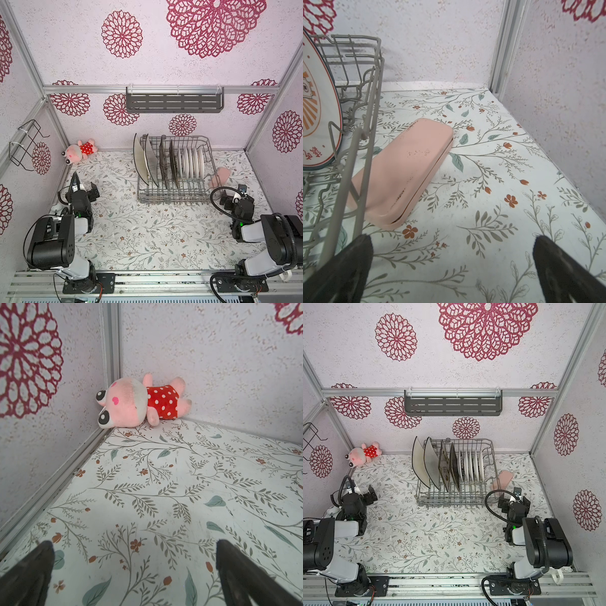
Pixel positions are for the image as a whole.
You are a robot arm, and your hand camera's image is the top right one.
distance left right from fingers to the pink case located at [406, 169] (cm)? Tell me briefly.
5.2 cm to the left to line up with the pink case located at [406, 169].
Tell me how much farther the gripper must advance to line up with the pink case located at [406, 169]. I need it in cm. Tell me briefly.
That'd be 10.6 cm.
